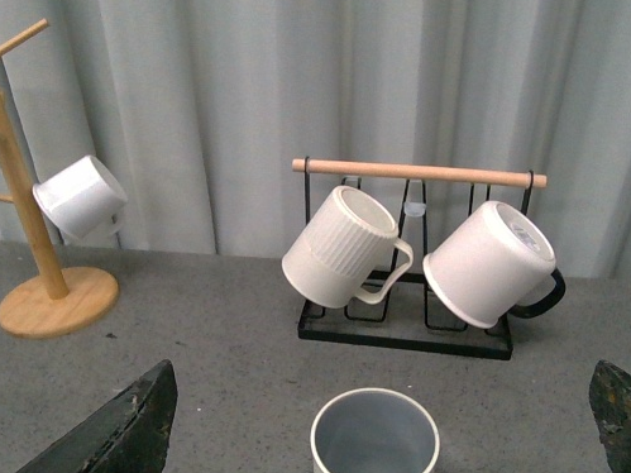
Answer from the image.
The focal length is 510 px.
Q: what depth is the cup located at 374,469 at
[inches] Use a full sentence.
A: Measured from the camera, the cup located at 374,469 is 15.3 in away.
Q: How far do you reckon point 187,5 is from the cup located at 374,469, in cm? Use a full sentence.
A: The 3D distance between point 187,5 and the cup located at 374,469 comes to 50.9 cm.
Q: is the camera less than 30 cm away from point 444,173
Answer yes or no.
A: no
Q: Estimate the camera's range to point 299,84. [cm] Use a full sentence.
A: Point 299,84 has a depth from the camera of 57.5 cm.
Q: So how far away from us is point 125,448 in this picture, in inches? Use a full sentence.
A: The z-distance from the camera to point 125,448 is 3.0 in.
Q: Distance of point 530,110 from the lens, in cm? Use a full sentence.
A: The distance from the camera to point 530,110 is 56.6 cm.
